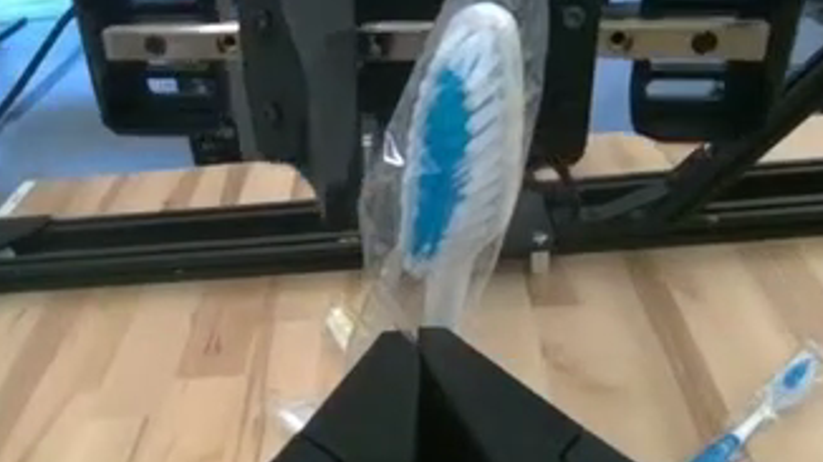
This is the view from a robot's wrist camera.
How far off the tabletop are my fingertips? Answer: 249 millimetres
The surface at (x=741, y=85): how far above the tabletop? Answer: 230 millimetres
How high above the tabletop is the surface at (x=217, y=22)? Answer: 258 millimetres
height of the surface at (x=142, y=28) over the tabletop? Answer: 260 millimetres
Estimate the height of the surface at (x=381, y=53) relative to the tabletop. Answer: 249 millimetres
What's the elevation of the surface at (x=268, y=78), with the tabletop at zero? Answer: 250 millimetres
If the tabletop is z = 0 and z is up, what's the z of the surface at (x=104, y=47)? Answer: 255 millimetres
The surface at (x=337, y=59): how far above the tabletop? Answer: 260 millimetres
